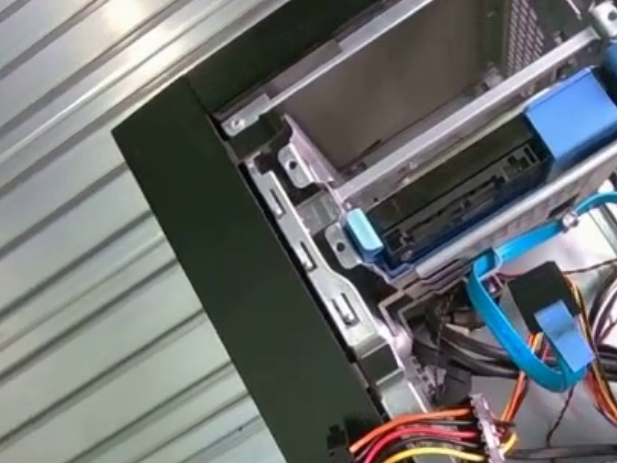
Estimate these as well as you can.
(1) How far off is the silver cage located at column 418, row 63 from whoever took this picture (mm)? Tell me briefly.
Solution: I'd say 303 millimetres.
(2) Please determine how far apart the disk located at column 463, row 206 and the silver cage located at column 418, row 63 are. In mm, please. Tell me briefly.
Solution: It's about 115 millimetres.
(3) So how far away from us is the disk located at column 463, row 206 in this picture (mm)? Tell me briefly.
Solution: The depth is 214 millimetres.
